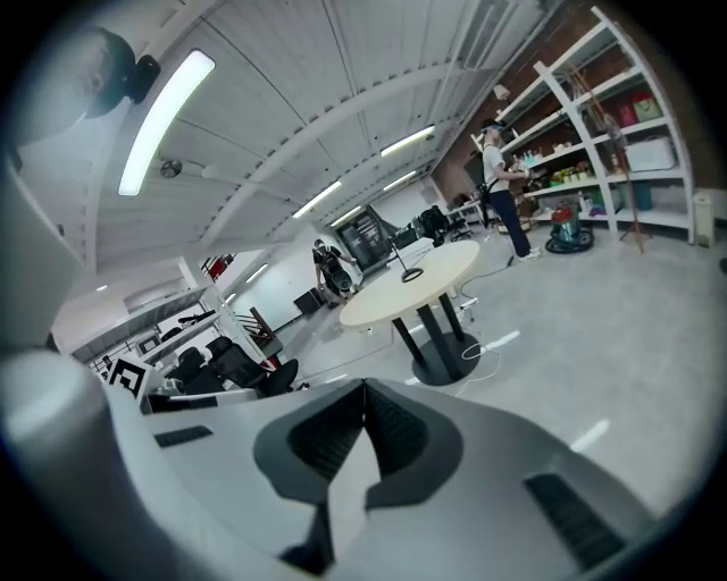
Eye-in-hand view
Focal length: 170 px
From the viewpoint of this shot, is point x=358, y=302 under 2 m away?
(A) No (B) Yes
(B)
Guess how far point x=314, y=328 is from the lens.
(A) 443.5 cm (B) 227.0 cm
(A)
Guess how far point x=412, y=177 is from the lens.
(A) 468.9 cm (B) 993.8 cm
(A)
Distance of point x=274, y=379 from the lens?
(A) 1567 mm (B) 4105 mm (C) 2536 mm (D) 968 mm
(A)
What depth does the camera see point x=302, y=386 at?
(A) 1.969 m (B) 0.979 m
(A)
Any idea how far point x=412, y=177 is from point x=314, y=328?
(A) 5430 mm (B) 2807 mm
(A)
